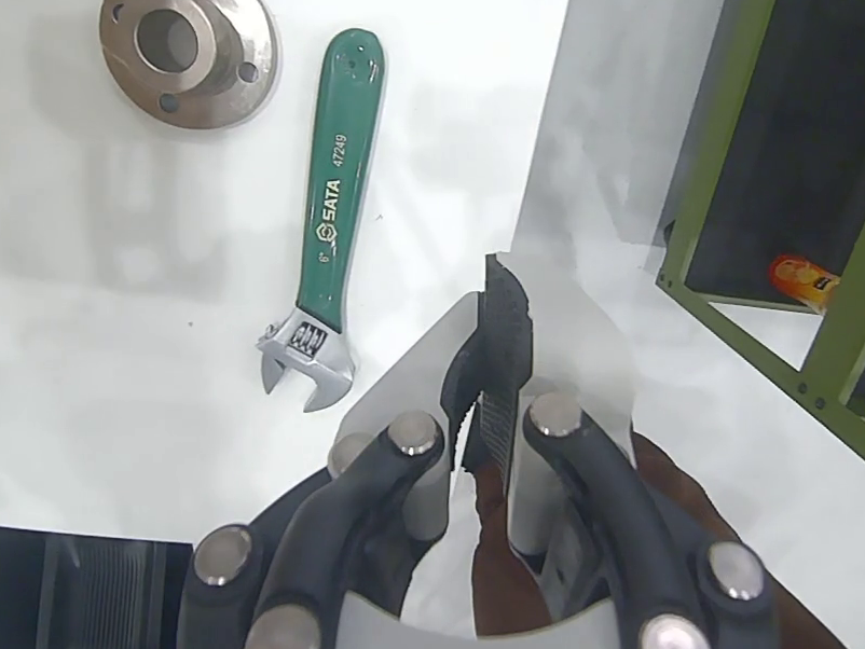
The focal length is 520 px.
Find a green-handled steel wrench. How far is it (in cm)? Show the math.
Location: (339, 177)
Edge pixels: (303, 375), (340, 33)
Size in pixels = sqrt((340 - 303)^2 + (375 - 33)^2) = 344 px
Physical size ≈ 13.5 cm
Depth = focal length * physical size / size in pixels = 520 * 13.5 / 344 = 20.4 cm
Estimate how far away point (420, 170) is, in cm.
20.5
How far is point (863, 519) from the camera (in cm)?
126.2
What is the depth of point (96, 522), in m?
0.26
